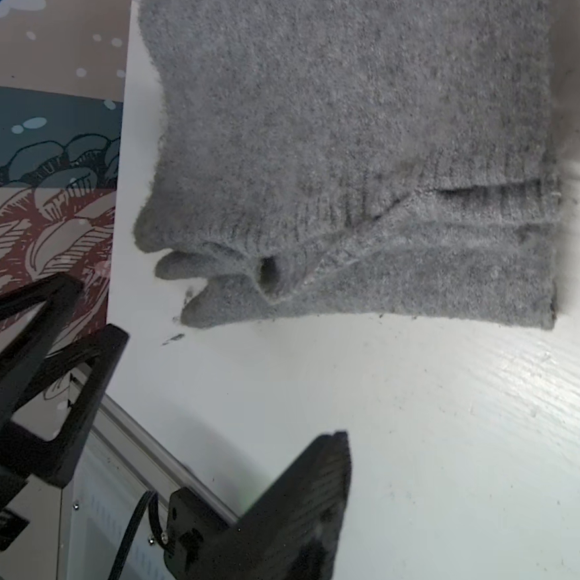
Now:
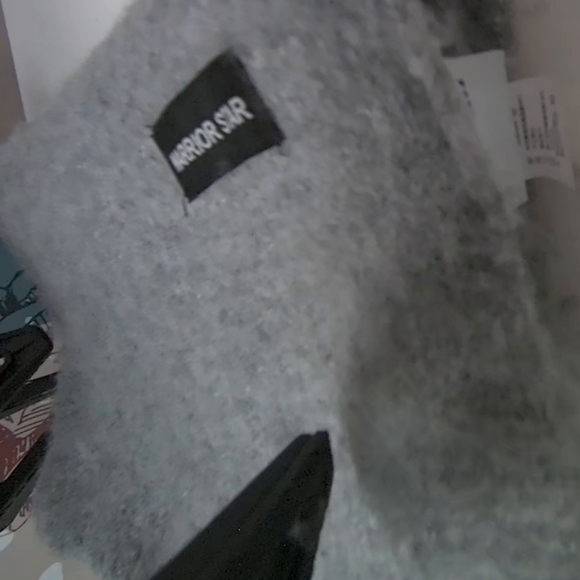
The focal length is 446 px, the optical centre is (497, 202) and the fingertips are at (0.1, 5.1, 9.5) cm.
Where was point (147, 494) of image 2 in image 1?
[252, 183]
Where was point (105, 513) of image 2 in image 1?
[216, 202]
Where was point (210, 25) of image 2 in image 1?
out of view
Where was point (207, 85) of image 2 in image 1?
out of view
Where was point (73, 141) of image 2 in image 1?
out of view
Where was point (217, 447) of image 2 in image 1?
[337, 100]
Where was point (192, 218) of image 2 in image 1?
out of view
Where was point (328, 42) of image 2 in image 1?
out of view
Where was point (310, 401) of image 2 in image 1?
[413, 42]
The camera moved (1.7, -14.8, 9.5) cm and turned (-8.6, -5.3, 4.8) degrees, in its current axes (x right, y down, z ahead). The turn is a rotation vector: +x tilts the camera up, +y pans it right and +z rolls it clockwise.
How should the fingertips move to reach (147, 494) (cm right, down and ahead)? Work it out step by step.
Match in image 1: (252, 183)
Lens distortion: small
With the camera's turn undone = (252, 183) rotated by (8.6, 5.3, -4.8) degrees = (297, 136)
Shift in y = 136 − 494 = -358 px
Pixels from centre = 136 − 202 = -66 px
Depth = (focal length × move down − pixels from centre × move ahead) / shift = (446 × (-14.8) − (-66) × 9.5) / (-358) = (-6600.8 − (-627)) / (-358) = -5973.8 / (-358) = 16.7 cm
Right of the camera ≈ -13.2 cm
Down from the camera ≈ 10.3 cm
From the fingertips = (right, down, depth) − fingertips = (-13.2, 10.3, 16.7) − (0.1, 5.1, 9.5) = (-13.3, 5.2, 7.2) cm
Between the fingers? no
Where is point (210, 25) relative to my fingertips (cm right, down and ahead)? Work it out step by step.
Match in image 1: out of view, so can't triangulate
Depth by eye ≈ 8.9 cm
Right of the camera ≈ -5.8 cm
Down from the camera ≈ -3.3 cm
From the fingertips = (right, down, depth) − fingertips = (-5.8, -3.3, 8.9) − (0.1, 5.1, 9.5) = (-5.9, -8.4, -0.6) cm
Between the fingers? no
